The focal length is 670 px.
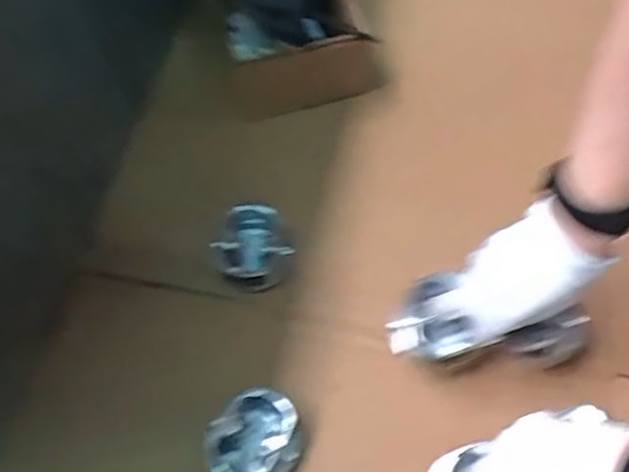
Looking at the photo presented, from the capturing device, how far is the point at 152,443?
56.0 cm

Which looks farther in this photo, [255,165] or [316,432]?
[255,165]

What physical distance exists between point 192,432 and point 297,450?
0.09m

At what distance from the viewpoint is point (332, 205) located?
0.81 meters

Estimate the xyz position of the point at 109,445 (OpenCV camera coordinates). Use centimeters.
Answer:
(-16.7, 17.1, 55.1)

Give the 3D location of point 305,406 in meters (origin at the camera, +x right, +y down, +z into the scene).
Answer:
(-0.008, 0.151, 0.591)

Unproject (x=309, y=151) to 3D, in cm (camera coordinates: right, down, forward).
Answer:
(-0.5, -9.7, 77.4)

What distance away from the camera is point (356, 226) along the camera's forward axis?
0.84m

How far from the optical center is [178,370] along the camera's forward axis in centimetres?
60.1

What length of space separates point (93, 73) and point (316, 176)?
267mm

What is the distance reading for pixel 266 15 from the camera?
0.74 m

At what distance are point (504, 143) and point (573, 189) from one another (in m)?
0.47

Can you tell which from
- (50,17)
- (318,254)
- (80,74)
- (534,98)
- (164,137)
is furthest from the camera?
(534,98)

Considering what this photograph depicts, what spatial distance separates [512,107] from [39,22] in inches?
23.15

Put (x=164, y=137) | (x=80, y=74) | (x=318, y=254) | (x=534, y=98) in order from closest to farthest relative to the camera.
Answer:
(x=80, y=74) < (x=164, y=137) < (x=318, y=254) < (x=534, y=98)

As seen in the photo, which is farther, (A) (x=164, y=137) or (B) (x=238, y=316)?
(A) (x=164, y=137)

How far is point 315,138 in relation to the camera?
776 millimetres

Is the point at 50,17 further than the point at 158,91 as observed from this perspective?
No

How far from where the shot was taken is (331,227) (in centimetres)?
82.0

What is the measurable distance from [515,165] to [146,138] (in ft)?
1.62

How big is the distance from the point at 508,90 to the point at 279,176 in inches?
13.48

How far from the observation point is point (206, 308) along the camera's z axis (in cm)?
64.6

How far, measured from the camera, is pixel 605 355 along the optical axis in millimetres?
643
